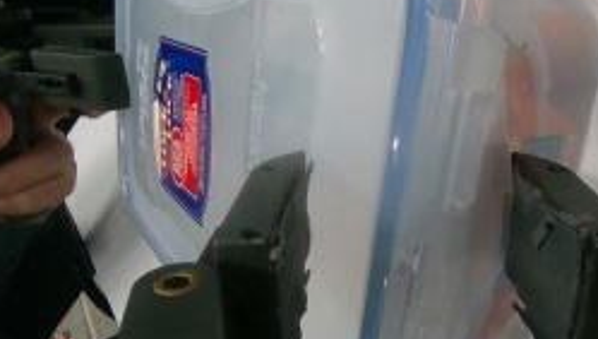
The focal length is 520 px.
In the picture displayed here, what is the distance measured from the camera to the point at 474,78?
0.08 meters

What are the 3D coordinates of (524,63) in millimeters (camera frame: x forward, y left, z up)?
(107, -48, 23)

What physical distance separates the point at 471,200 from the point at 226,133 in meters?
0.10

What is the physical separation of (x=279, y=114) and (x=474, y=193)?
0.192ft

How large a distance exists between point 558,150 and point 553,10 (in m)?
0.04

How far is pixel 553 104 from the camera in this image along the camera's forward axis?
0.394 feet

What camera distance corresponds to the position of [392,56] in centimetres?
8.6

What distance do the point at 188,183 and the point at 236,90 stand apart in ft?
0.18

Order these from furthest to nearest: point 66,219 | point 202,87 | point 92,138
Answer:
point 92,138, point 66,219, point 202,87

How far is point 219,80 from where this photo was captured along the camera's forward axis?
0.17 metres

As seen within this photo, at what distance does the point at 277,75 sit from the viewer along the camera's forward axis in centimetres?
13.3

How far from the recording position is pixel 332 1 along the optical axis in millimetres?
99

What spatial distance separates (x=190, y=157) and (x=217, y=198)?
0.03 m

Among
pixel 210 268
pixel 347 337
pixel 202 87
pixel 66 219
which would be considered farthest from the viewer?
pixel 66 219

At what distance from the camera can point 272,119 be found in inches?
5.45

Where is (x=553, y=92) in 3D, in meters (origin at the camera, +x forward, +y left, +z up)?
(0.119, -0.061, 0.018)

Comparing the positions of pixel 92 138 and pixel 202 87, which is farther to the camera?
pixel 92 138

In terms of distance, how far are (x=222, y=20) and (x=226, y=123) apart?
3.2cm

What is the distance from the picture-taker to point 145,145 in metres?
0.24

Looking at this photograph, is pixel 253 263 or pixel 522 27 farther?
pixel 522 27

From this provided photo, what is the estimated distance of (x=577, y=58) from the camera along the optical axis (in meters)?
0.12

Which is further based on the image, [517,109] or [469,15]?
[517,109]

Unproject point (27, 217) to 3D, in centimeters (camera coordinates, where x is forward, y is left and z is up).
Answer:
(31.2, 15.2, -2.7)
